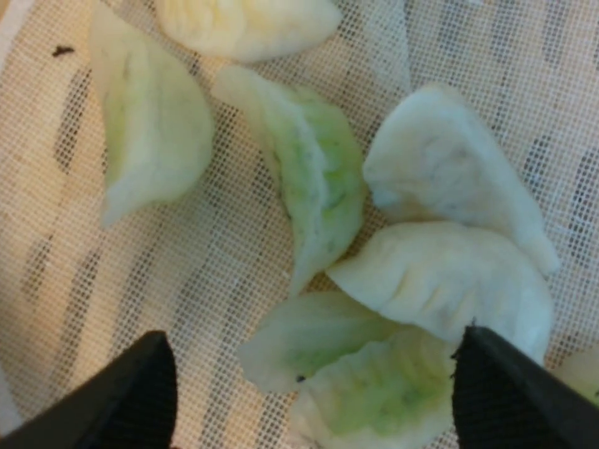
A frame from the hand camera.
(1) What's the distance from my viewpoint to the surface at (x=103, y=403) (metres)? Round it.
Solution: 0.09
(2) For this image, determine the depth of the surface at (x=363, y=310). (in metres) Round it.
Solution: 0.14
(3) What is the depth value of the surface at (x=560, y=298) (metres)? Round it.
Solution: 0.14
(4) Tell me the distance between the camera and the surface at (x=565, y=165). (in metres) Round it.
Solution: 0.15
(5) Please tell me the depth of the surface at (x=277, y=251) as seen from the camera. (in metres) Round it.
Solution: 0.15
